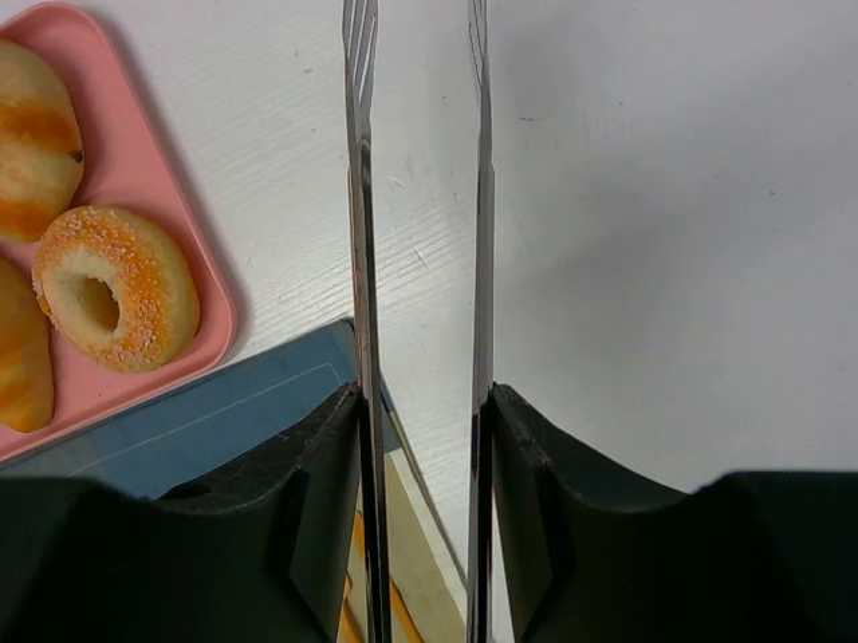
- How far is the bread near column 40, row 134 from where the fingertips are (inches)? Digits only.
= 10.2
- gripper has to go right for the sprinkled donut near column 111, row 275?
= No.
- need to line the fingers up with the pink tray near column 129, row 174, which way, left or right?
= left
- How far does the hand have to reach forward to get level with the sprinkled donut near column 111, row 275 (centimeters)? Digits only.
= 11.4
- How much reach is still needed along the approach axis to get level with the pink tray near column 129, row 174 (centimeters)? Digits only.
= 17.5
